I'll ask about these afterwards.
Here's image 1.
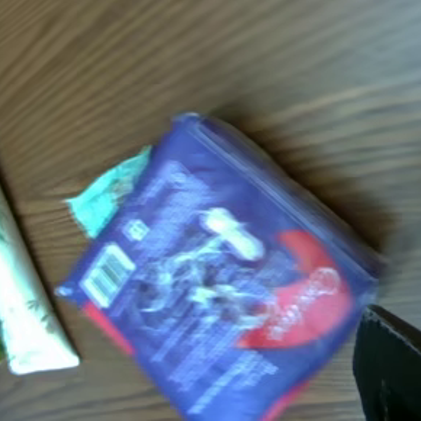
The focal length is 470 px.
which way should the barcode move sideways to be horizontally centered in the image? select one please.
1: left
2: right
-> 2: right
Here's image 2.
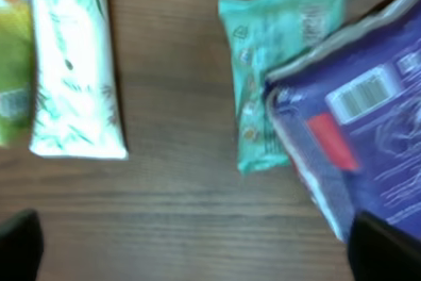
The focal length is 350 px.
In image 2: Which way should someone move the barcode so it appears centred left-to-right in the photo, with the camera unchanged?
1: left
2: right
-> 1: left
